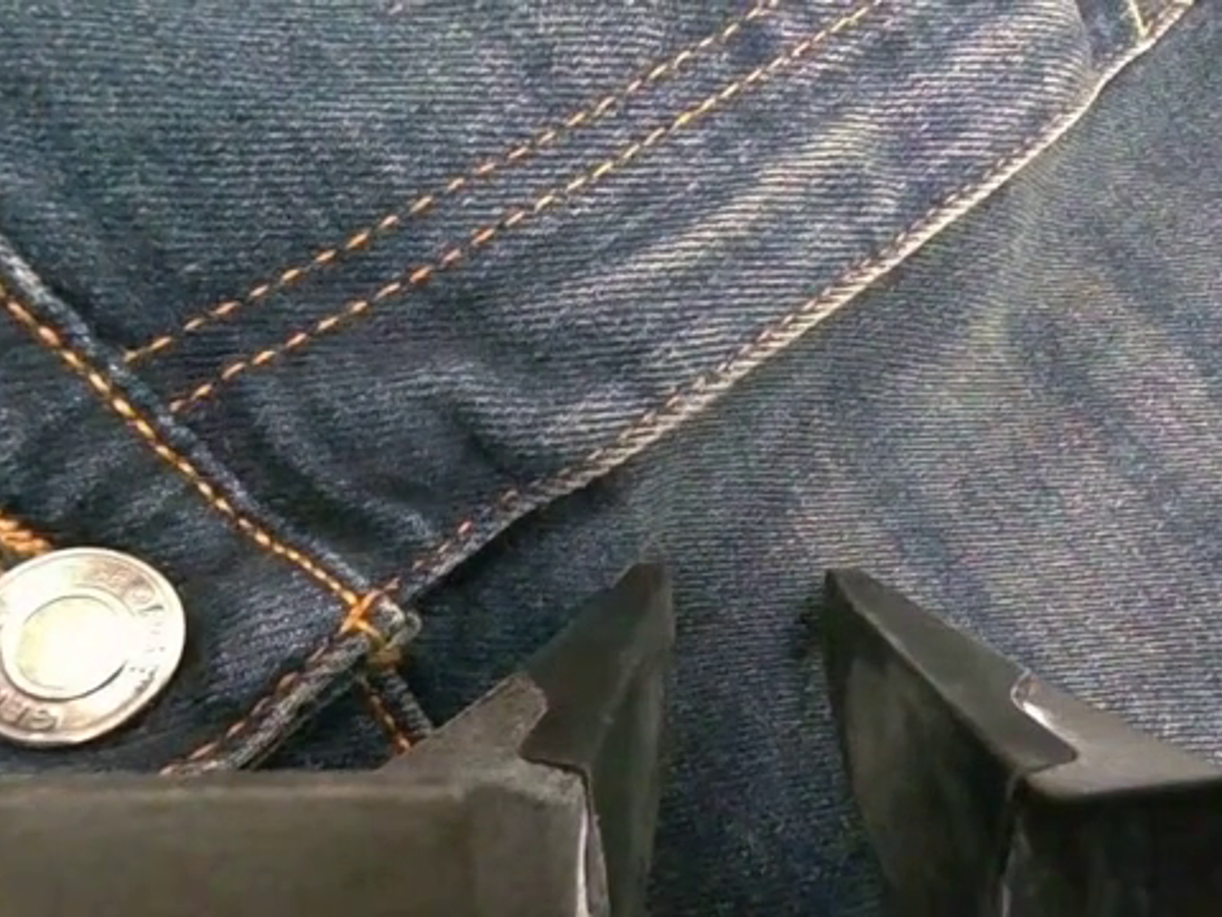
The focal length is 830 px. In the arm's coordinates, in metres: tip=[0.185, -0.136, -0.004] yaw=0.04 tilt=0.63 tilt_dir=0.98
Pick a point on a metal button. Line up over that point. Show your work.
Metal button: at (70, 648)
Where the gripper would land: (721, 609)
Offset right in the picture ~ -0.076 m
Offset up in the picture ~ -0.004 m
Picture right, in the arm's axes = (cos(yaw), sin(yaw)) = (cos(0.04), sin(0.04)) = (0.999, 0.040)
Picture up, in the arm's axes = (-sin(yaw), cos(yaw)) = (-0.040, 0.999)
Move = offset right * picture right + offset up * picture up = -0.076 * (0.999, 0.040) + (-0.004) * (-0.040, 0.999) = (-0.076, -0.007) m
Goal = tip + move = (0.185, -0.136) + (-0.076, -0.007) = (0.109, -0.143) m
Distance to move = sqrt((-0.076)**2 + (-0.007)**2) = 0.076 m
Lined up before moving (within 0.02 m)? 0.076 >= 0.02, so no
